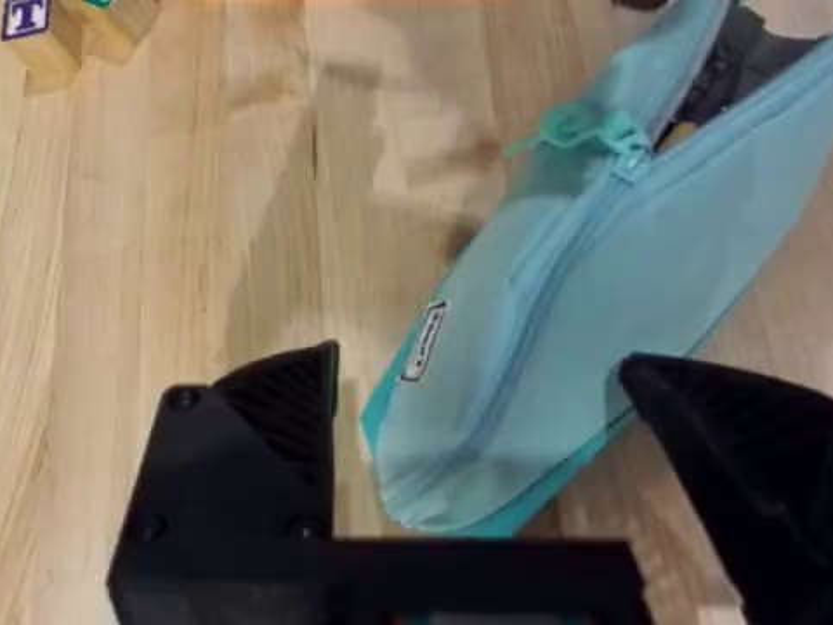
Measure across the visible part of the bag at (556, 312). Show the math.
Real size ≈ 21.8 cm
Opposite edges: (396, 520), (770, 37)
Apparent size = √((770 − 396)² + (520 − 37)²) = 611 px
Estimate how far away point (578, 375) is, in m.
0.203
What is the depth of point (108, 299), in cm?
31.8
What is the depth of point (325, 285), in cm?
29.8
